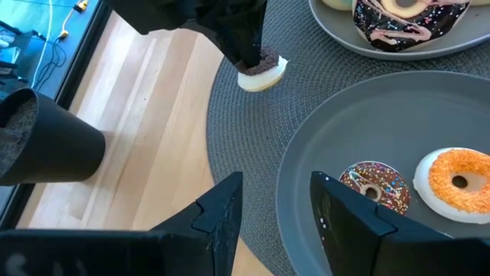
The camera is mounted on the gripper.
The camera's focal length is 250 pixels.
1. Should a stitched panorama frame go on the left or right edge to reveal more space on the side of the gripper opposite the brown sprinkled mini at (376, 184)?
Left.
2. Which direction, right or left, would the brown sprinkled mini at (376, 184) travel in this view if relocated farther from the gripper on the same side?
Right.
